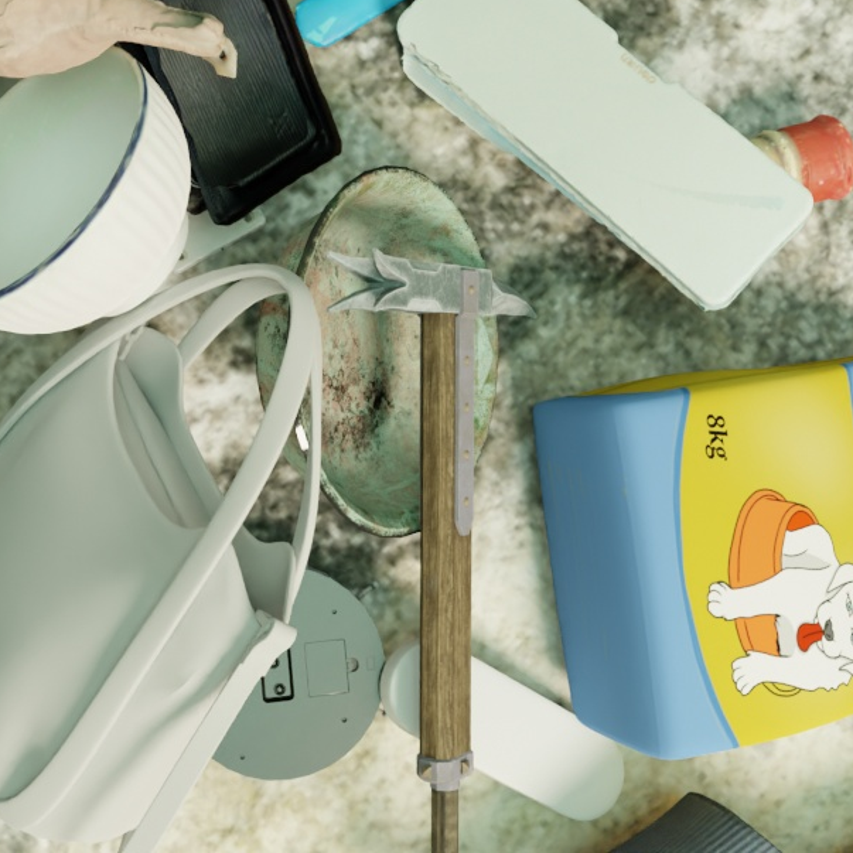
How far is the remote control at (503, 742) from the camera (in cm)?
59.6
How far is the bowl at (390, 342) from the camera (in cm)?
56.3
